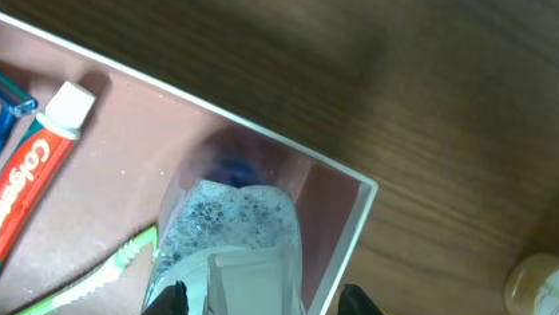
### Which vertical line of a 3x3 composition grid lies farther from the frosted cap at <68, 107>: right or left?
right

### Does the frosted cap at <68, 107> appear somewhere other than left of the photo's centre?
no

